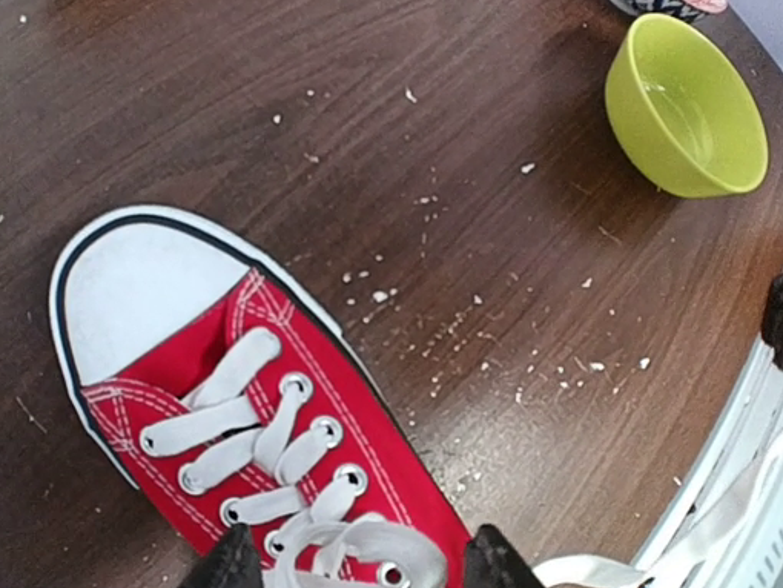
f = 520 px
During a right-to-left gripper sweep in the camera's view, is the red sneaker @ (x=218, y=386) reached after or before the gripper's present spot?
after
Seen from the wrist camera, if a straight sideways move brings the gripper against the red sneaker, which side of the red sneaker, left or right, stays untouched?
left
